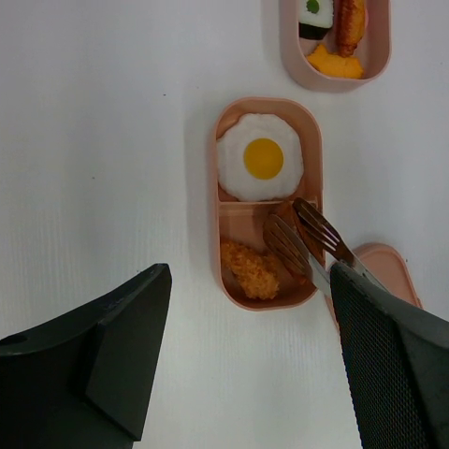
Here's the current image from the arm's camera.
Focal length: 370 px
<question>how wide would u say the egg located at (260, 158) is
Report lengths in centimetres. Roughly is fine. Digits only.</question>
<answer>8</answer>
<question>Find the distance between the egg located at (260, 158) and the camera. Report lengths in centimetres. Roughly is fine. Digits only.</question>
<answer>35</answer>
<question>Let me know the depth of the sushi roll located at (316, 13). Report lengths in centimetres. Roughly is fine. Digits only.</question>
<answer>35</answer>
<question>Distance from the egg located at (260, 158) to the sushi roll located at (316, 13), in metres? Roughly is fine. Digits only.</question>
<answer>0.15</answer>
